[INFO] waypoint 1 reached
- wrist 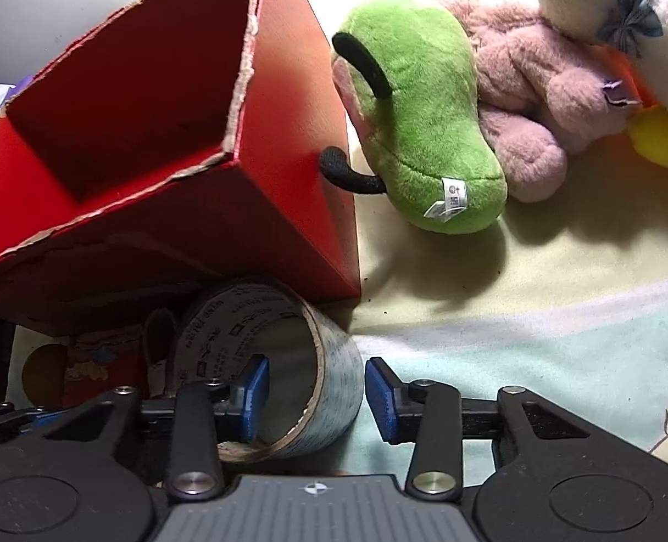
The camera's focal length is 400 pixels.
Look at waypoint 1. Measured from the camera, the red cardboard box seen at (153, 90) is 0.290 metres away.
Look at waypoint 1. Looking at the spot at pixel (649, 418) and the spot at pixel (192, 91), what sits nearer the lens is the spot at pixel (649, 418).
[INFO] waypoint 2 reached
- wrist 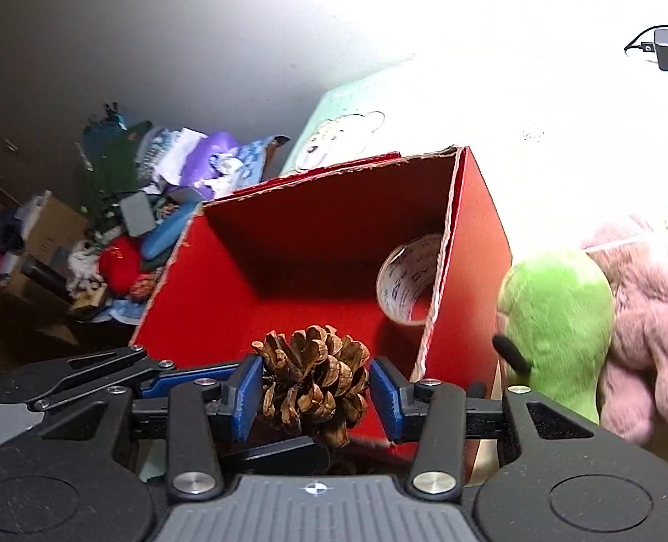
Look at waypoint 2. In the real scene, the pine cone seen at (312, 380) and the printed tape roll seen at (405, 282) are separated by 0.215 metres, point to point.
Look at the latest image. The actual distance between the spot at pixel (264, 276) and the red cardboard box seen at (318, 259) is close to 0.078 metres.
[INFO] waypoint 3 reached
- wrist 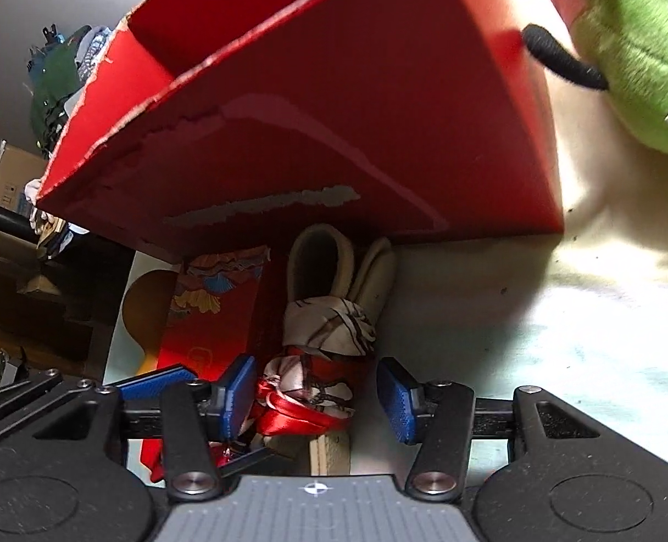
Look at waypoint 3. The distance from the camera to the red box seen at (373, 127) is 0.105 metres.
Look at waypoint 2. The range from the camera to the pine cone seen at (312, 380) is 0.137 metres.
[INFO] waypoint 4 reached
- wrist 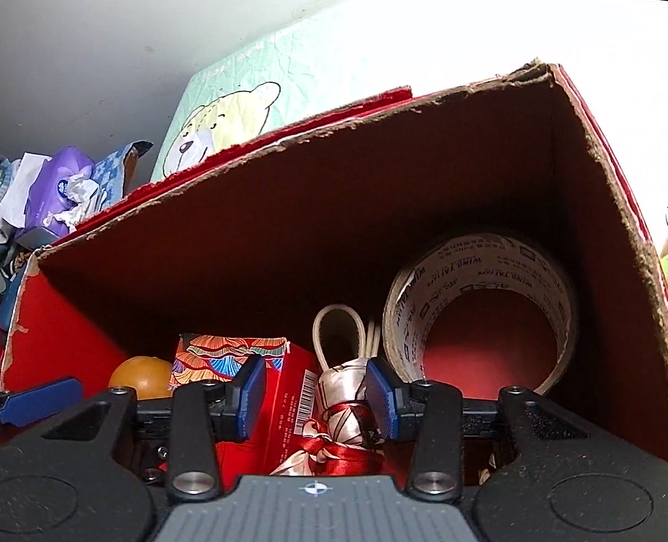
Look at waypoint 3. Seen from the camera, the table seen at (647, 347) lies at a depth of 0.110 metres.
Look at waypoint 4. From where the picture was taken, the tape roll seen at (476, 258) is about 0.187 metres away.
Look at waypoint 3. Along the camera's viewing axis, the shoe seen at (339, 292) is 0.137 metres out.
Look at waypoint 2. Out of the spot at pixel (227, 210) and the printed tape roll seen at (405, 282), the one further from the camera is the spot at pixel (227, 210).
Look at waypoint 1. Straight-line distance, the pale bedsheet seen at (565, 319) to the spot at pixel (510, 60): 0.135 metres.
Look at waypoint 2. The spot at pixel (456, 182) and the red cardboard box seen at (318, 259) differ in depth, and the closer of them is the spot at pixel (456, 182).
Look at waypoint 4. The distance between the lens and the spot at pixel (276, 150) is 0.141 metres.
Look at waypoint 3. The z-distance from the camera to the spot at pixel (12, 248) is 0.913 metres.
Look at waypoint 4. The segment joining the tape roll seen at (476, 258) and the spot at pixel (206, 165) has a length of 0.128 metres.
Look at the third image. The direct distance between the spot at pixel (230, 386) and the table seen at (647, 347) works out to 0.136 metres.
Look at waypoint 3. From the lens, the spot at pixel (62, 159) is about 0.240 metres away.
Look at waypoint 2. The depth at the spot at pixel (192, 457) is 0.063 metres.
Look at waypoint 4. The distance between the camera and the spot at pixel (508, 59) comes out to 0.282 metres.
